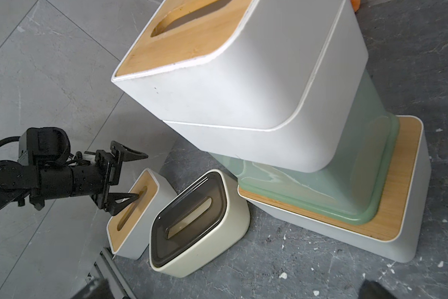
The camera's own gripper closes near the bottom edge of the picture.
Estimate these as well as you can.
Find: distance between gripper tips and the bamboo-lidded white box near (234, 47). In meters, please. -> The bamboo-lidded white box near (234, 47) is 0.098 m away.
